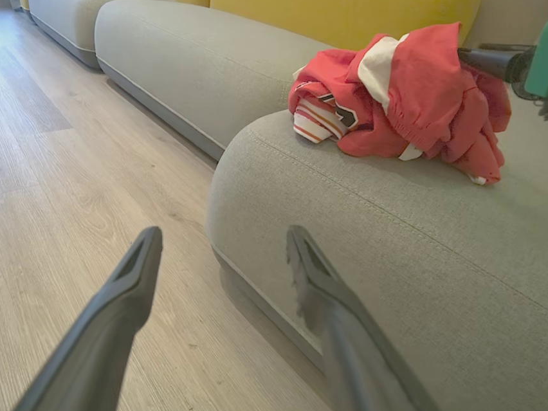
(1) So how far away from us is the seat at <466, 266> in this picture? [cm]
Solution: ~31.9 centimetres.
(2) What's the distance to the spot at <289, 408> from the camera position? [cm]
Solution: ~49.0 centimetres.
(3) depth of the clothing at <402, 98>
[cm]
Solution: ~35.1 centimetres.
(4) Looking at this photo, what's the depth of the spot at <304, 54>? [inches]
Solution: ~34.1 inches.
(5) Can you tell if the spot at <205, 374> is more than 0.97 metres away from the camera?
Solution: No.
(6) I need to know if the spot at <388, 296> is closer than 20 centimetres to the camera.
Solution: No.
